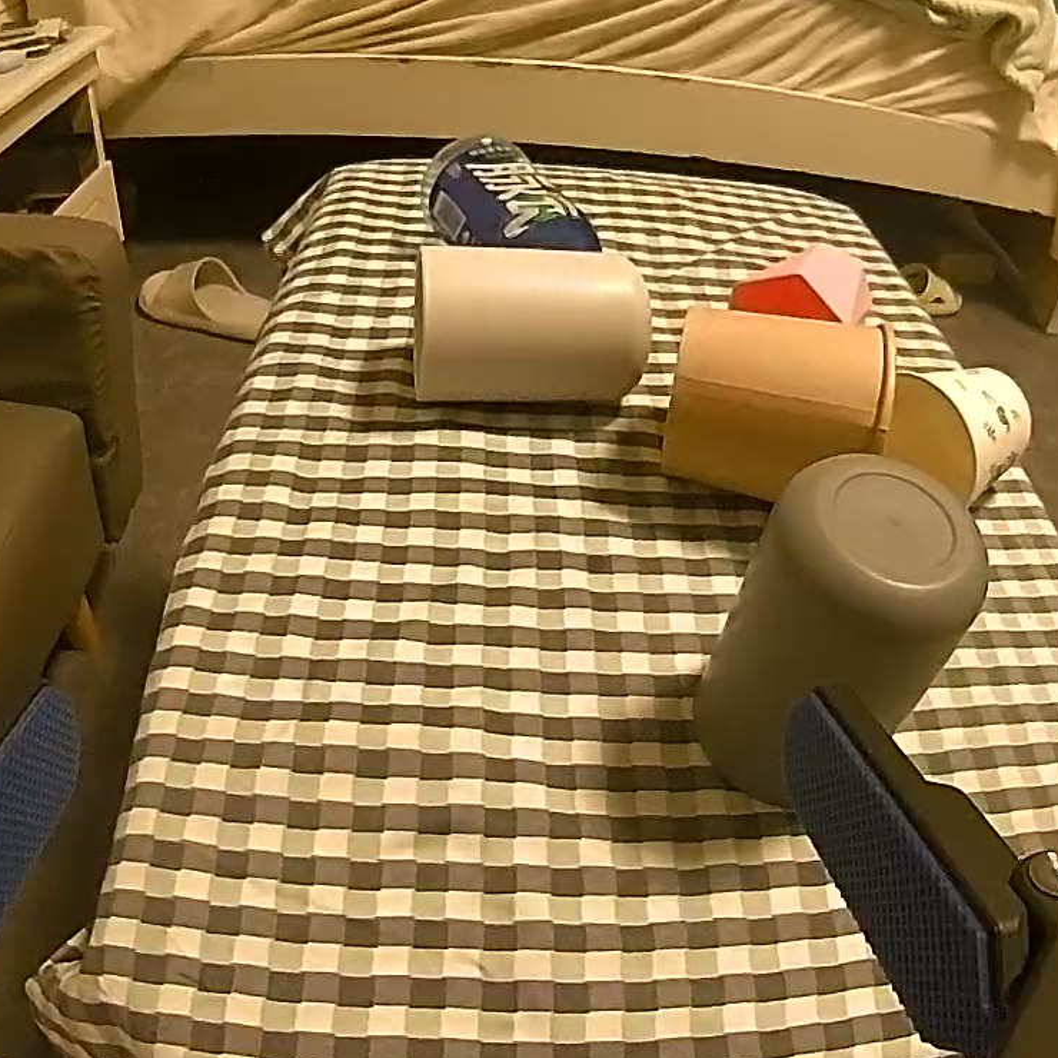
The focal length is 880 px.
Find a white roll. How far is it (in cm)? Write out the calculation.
Position in the image: (503, 323)
Edge pixels: (416, 323), (651, 323)
Apparent size = 651 − 416 = 235 px
Physical size ≈ 10.3 cm
Distance = focal length × physical size / apparent size = 880 × 10.3 / 235 = 38.6 cm
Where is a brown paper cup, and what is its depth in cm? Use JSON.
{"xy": [774, 395], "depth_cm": 32.0}
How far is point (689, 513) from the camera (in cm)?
36.0
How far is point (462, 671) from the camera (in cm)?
29.9
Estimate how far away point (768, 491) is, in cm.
33.8
